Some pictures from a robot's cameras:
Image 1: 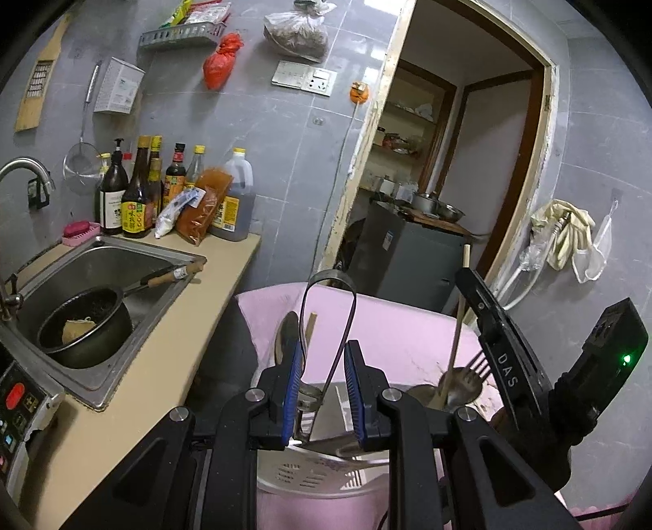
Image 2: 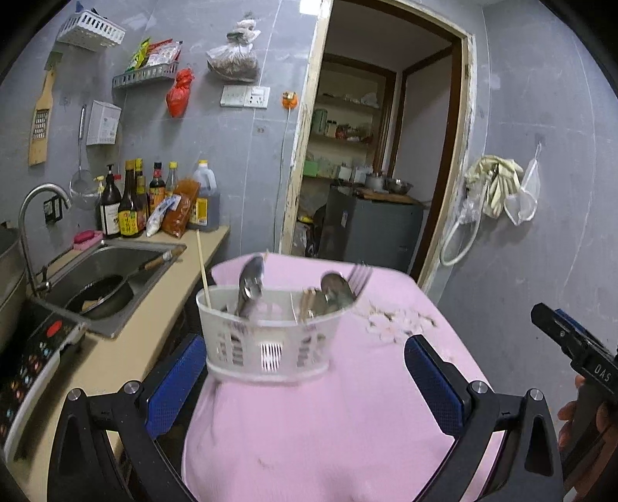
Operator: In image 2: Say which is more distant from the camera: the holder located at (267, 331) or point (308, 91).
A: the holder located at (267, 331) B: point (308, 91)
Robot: B: point (308, 91)
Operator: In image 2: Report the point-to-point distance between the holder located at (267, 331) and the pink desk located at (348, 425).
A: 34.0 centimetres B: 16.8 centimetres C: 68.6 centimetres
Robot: B: 16.8 centimetres
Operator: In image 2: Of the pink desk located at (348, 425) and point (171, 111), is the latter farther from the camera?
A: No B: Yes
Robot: B: Yes
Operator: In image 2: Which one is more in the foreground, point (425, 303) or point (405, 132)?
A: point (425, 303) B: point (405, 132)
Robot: A: point (425, 303)
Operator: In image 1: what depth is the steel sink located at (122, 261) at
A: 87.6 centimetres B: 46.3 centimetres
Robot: B: 46.3 centimetres
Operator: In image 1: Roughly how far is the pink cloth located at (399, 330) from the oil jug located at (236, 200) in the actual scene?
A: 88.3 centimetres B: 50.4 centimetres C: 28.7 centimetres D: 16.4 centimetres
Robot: B: 50.4 centimetres
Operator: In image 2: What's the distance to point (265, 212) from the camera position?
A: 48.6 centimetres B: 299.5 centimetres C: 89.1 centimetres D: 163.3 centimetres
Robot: C: 89.1 centimetres
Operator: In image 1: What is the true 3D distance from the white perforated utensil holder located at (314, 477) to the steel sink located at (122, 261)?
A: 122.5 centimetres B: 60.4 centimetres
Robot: B: 60.4 centimetres
